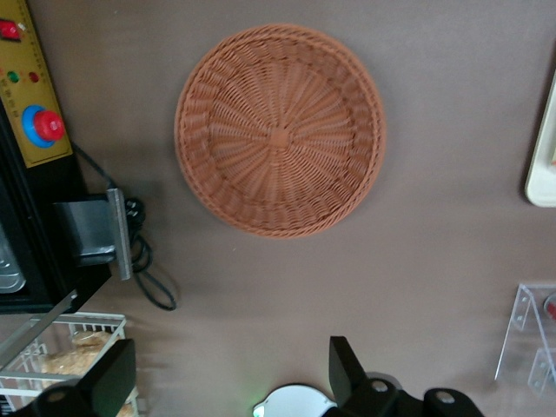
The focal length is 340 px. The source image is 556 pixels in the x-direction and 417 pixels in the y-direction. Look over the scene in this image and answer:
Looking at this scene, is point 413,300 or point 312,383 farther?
point 312,383

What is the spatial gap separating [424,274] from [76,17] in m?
0.68

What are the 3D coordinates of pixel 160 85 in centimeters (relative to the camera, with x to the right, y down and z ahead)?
(-18.0, -19.1, 50.4)

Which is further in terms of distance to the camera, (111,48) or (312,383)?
(312,383)

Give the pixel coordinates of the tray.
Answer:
[543,166]

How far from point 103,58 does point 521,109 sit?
614 mm

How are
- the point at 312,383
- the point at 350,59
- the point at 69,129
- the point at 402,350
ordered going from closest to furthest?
the point at 350,59
the point at 69,129
the point at 402,350
the point at 312,383

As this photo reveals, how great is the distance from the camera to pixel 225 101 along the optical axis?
0.49m

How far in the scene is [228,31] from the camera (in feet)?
1.54

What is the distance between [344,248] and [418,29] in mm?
344

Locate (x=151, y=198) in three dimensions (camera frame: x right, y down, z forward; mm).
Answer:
(-219, -24, 573)

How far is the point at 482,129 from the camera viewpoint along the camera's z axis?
49.6 cm

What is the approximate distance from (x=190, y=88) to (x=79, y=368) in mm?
530

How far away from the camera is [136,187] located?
0.57 metres

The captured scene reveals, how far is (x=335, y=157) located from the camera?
1.683 ft

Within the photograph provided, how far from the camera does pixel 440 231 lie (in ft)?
1.83

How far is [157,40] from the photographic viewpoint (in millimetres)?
482

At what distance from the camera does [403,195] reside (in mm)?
541

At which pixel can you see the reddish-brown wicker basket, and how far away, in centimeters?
[280, 131], 50.5 centimeters
